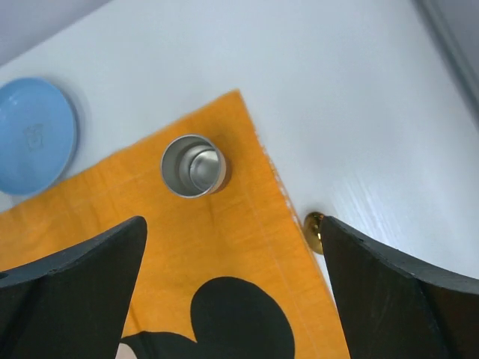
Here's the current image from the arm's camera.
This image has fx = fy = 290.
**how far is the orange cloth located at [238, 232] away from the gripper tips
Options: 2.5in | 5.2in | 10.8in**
10.8in

